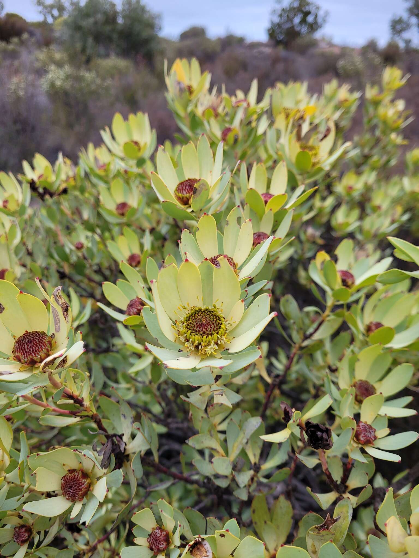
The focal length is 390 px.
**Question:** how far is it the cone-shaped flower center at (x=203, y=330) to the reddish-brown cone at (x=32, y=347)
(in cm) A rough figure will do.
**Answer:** 7 centimetres

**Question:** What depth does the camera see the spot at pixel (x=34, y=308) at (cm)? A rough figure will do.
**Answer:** 17 centimetres

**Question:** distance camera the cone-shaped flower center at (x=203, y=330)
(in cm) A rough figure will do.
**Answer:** 16 centimetres

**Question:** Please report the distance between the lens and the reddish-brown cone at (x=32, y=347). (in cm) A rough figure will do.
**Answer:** 16 centimetres

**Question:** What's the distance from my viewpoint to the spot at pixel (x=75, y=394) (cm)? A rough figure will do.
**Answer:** 19 centimetres

